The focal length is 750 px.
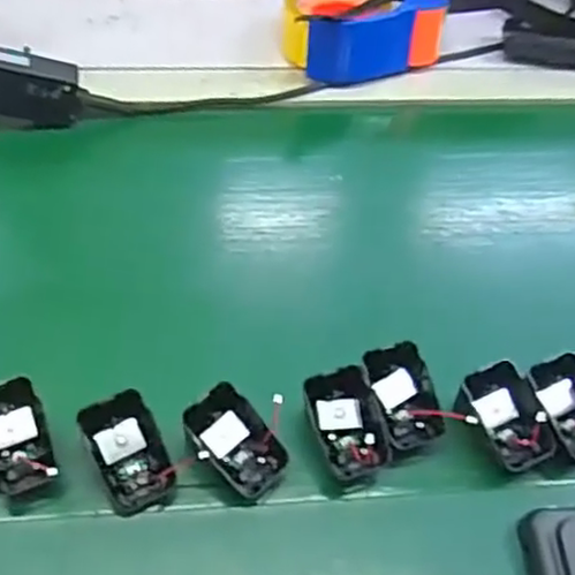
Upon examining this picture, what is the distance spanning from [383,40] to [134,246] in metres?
0.358

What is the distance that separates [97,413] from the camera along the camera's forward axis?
456 mm

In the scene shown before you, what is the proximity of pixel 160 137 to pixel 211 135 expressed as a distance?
0.176ft

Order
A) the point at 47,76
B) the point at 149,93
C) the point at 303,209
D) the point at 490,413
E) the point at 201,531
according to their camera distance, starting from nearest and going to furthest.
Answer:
the point at 201,531 < the point at 490,413 < the point at 47,76 < the point at 149,93 < the point at 303,209

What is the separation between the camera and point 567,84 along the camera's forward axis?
79.7 cm

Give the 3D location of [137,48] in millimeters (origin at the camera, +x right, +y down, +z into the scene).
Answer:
(-149, -236, 744)

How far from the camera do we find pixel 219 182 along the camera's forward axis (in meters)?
0.832

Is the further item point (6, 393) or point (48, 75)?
point (48, 75)

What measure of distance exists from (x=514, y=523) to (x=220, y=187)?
498 mm

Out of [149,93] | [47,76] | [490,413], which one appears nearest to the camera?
[490,413]

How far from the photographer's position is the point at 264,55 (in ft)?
2.523

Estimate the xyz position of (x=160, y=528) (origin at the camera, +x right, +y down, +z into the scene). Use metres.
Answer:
(-0.075, 0.143, 0.435)

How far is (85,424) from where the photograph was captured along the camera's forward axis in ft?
1.490

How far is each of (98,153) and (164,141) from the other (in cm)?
7.2

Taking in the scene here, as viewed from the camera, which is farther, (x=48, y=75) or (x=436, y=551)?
(x=48, y=75)

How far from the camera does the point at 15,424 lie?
0.464 metres

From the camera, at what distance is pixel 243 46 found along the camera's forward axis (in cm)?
76.0

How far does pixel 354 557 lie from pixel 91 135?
525 mm

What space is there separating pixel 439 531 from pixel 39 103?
0.486m

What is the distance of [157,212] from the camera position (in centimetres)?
84.6

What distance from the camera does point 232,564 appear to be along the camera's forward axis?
42.9cm

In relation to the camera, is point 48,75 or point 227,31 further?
point 227,31

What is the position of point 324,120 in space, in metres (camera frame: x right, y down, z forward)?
(0.038, -0.176, 0.798)
